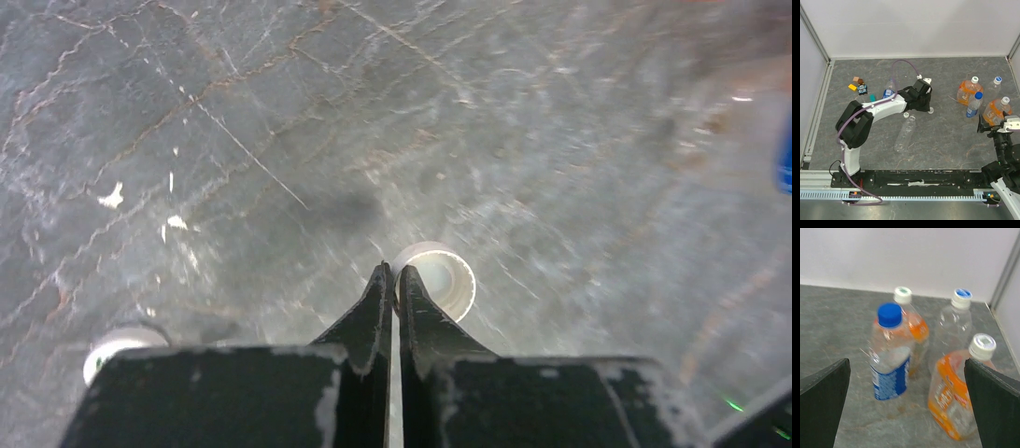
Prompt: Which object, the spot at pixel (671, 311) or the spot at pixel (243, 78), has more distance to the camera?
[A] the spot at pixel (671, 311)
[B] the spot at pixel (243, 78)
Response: A

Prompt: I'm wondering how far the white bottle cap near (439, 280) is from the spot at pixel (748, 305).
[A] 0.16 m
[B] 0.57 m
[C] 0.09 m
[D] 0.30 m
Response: D

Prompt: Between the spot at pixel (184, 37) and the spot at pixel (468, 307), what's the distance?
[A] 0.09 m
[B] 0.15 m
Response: B

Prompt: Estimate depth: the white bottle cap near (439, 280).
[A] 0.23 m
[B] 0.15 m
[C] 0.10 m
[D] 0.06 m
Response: B

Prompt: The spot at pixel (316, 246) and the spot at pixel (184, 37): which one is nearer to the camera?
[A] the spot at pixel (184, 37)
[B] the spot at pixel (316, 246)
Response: A

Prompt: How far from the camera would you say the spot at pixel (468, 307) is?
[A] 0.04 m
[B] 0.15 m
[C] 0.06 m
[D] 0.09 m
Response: B

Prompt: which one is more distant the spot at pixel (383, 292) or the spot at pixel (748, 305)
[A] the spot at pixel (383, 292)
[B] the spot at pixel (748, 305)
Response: B

